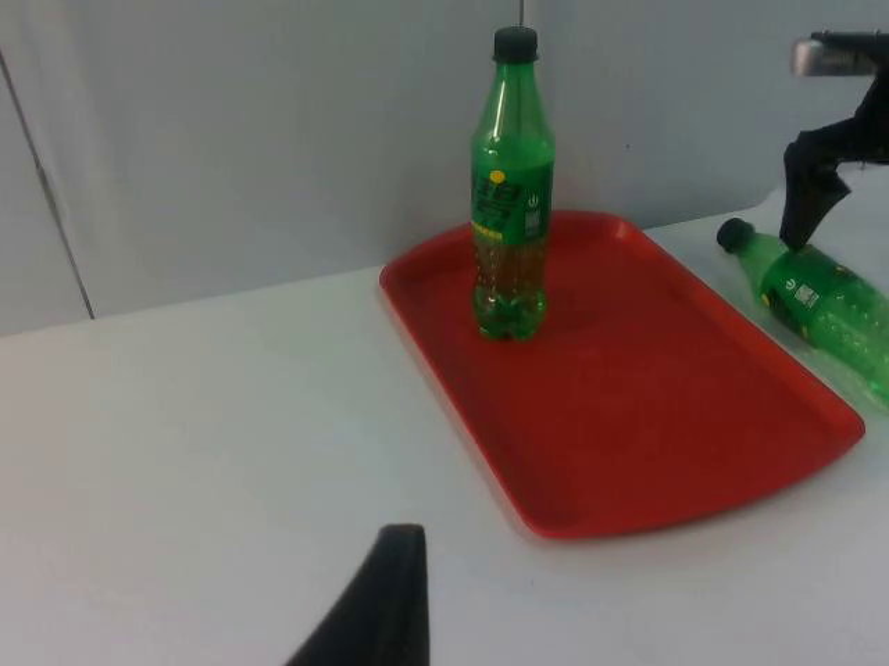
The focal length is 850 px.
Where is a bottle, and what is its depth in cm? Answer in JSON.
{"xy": [514, 146], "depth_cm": 57.9}
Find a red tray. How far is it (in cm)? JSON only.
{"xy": [649, 412], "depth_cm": 61.2}
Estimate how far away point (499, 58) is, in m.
0.559
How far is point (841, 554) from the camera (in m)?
0.510
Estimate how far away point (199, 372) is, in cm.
66.3
